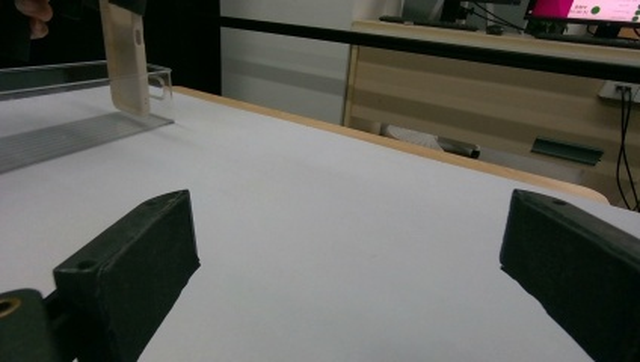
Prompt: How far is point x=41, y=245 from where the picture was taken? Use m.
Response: I'd say 0.229m.

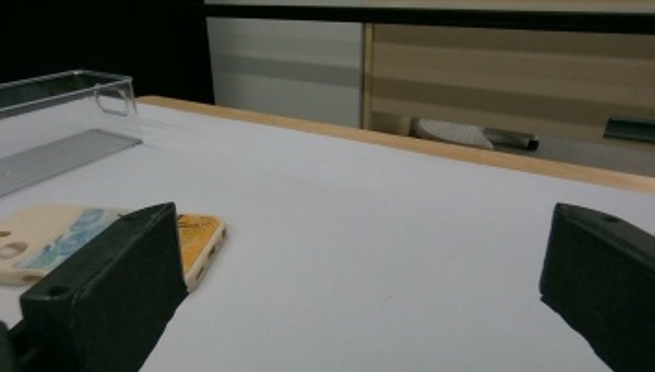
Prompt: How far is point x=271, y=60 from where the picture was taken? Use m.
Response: I'd say 1.690m.

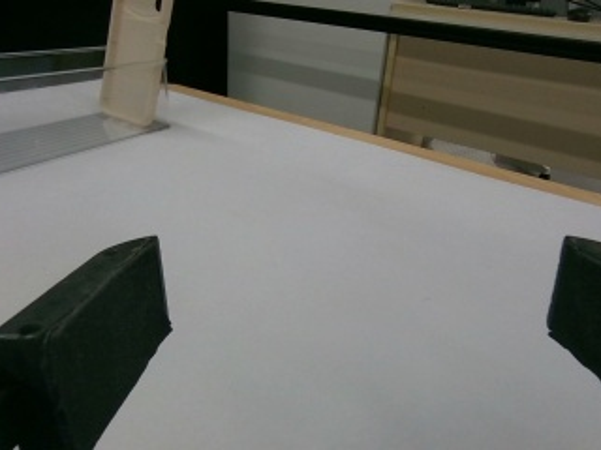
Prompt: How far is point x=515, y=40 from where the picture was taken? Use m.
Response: I'd say 0.943m.

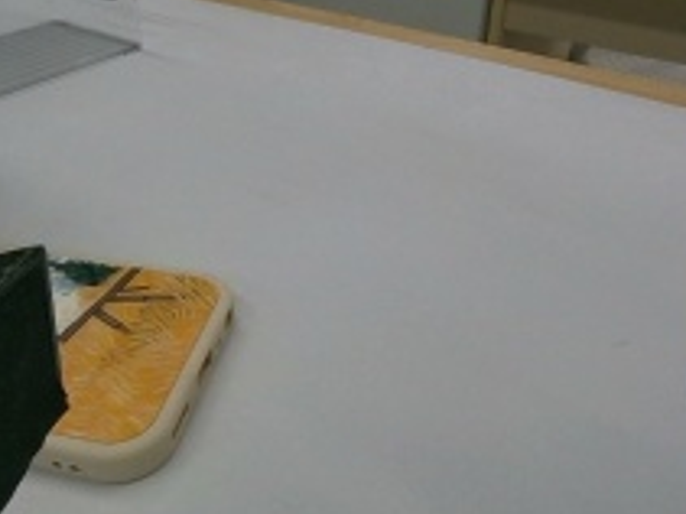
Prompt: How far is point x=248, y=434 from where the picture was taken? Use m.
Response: I'd say 0.196m.

